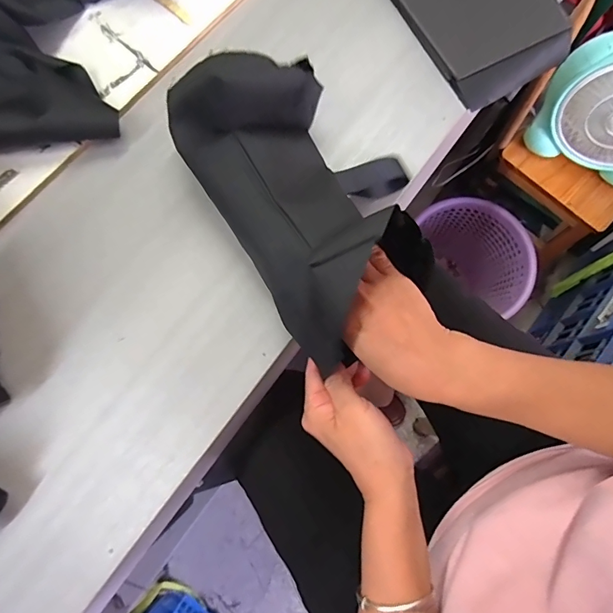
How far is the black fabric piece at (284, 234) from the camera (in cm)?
37.0
